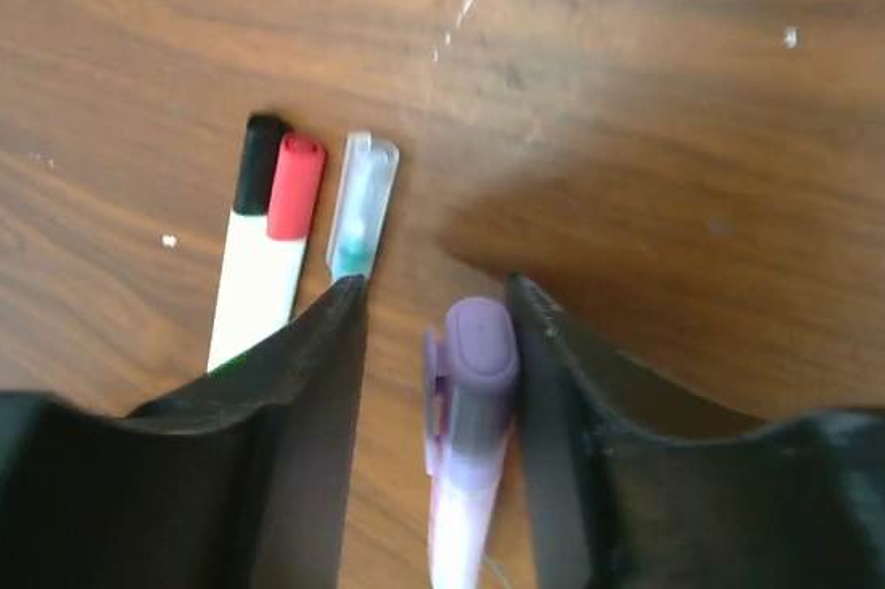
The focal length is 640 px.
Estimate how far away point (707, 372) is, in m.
0.14
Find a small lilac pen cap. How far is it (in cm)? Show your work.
Pixel: (470, 370)
Endpoints: (469, 298), (473, 456)
Size in pixels = √((473 - 469)² + (456 - 298)²) = 158 px
True size ≈ 3.2 cm
Distance from the camera = focal length × true size / size in pixels = 640 × 3.2 / 158 = 13.0 cm
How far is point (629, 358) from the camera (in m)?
0.10
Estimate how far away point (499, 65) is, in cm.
13.7
